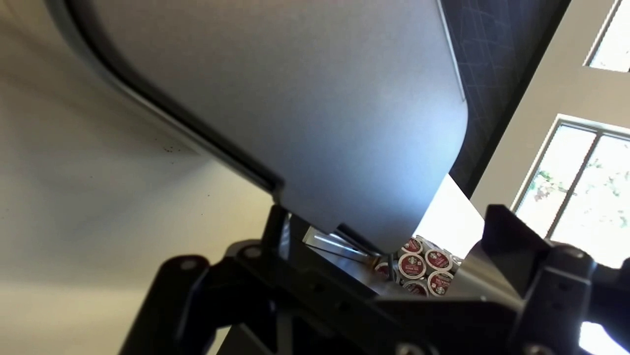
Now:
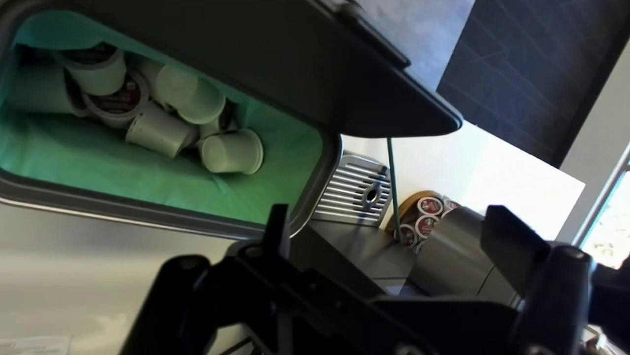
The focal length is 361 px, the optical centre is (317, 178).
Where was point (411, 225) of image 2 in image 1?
[394, 263]
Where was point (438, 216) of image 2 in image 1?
[422, 255]
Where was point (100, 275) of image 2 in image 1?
[32, 310]
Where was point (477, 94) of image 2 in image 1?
hidden
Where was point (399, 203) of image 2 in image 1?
hidden
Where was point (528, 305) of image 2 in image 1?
on the gripper
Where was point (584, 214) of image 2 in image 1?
hidden
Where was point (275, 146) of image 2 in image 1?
hidden
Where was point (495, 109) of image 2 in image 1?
hidden
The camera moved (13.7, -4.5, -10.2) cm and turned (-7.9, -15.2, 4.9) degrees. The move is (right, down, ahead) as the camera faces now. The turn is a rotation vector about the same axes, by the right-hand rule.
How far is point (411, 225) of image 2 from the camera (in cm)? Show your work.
Match in image 1: (394, 263)
Lens distortion: small
Corrected for the turn = (394, 263) rotated by (7.9, 15.2, -4.9) degrees = (505, 206)
Shift in x = 505 − 411 = 94 px
Pixels from centre = 505 − 317 = 188 px
Depth = (focal length × move right − pixels from centre × move ahead) / shift = (361 × 13.7 − 188 × (-10.2)) / 94 = (4945.7 − (-1917.6)) / 94 = 6863.3 / 94 = 73.0 cm
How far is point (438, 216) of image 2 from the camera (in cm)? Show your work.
Match in image 1: (422, 255)
Lens distortion: small
Corrected for the turn = (422, 255) rotated by (7.9, 15.2, -4.9) degrees = (539, 196)
Shift in x = 539 − 438 = 101 px
Pixels from centre = 539 − 317 = 222 px
Depth = (focal length × move right − pixels from centre × move ahead) / shift = (361 × 13.7 − 222 × (-10.2)) / 101 = (4945.7 − (-2264.4)) / 101 = 7210.1 / 101 = 71.4 cm
